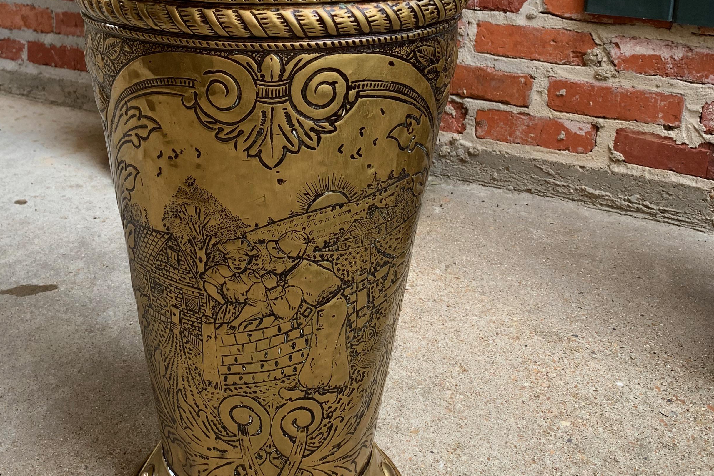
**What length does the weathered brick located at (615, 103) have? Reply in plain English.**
0.2m end to end.

